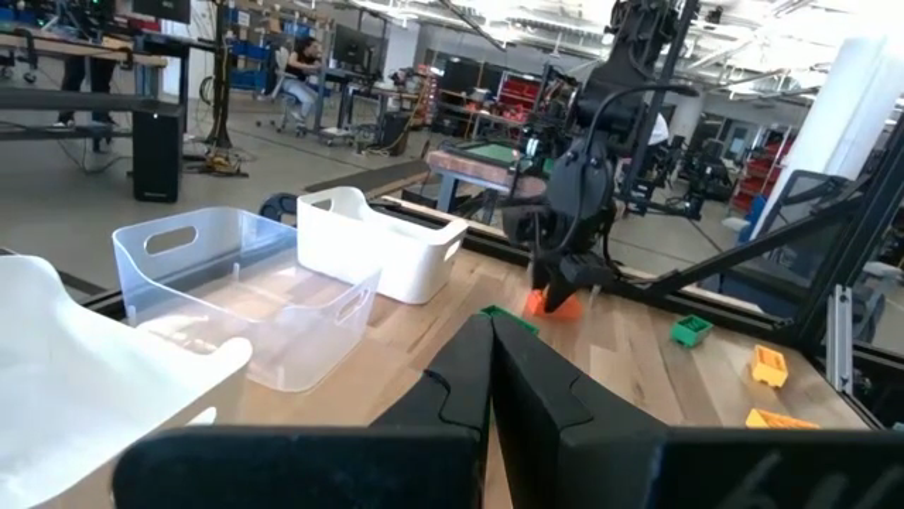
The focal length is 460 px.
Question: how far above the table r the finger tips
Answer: Approximately 7.8 inches

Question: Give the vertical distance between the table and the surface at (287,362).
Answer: Approximately 1.4 inches

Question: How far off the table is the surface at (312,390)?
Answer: Approximately 0.0 inches

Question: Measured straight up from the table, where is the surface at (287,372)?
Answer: Approximately 1.0 inches

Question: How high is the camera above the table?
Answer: Approximately 9.9 inches

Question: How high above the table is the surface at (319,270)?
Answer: Approximately 0.0 inches

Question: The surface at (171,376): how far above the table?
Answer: Approximately 1.8 inches

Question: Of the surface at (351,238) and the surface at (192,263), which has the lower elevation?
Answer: The surface at (192,263)

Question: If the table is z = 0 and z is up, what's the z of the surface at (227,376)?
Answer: Approximately 3.4 inches

